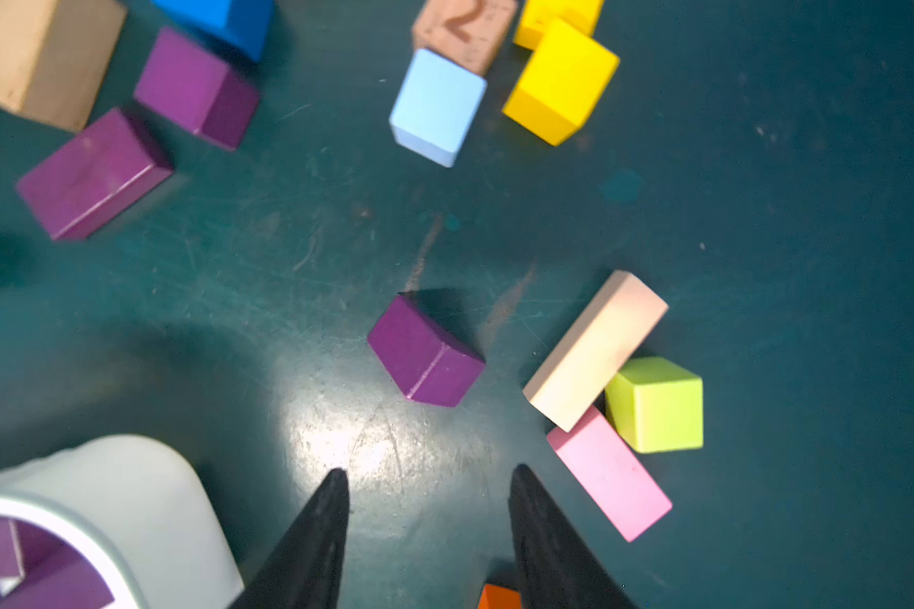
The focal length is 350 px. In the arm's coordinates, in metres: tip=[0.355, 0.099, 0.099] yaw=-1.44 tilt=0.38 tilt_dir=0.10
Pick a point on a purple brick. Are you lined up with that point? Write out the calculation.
Purple brick: at (425, 349)
Spot straight below the gripper: (421, 405)
Offset right in the picture: about 0.002 m
Offset up in the picture: about 0.024 m
Picture right, in the arm's axes = (cos(yaw), sin(yaw)) = (cos(-1.44), sin(-1.44)) = (0.130, -0.991)
Picture up, in the arm's axes = (-sin(yaw), cos(yaw)) = (0.991, 0.130)
Move = offset right * picture right + offset up * picture up = 0.002 * (0.130, -0.991) + 0.024 * (0.991, 0.130) = (0.024, 0.001) m
New position = tip + move = (0.355, 0.099) + (0.024, 0.001) = (0.379, 0.100) m
Distance to move = sqrt(0.024^2 + 0.001^2) = 0.024 m
Lined up (within 0.02 m)? 0.024 >= 0.02, so no
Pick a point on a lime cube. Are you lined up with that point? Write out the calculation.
Lime cube: at (657, 403)
Spot straight below the gripper: (421, 405)
Offset right in the picture: about 0.102 m
Offset up in the picture: about 0.003 m
Picture right, in the arm's axes = (cos(yaw), sin(yaw)) = (cos(-1.44), sin(-1.44)) = (0.130, -0.991)
Picture up, in the arm's axes = (-sin(yaw), cos(yaw)) = (0.991, 0.130)
Move = offset right * picture right + offset up * picture up = 0.102 * (0.130, -0.991) + 0.003 * (0.991, 0.130) = (0.016, -0.101) m
New position = tip + move = (0.355, 0.099) + (0.016, -0.101) = (0.371, -0.002) m
Distance to move = sqrt(0.016^2 + (-0.101)^2) = 0.102 m
Lined up (within 0.02 m)? 0.102 >= 0.02, so no
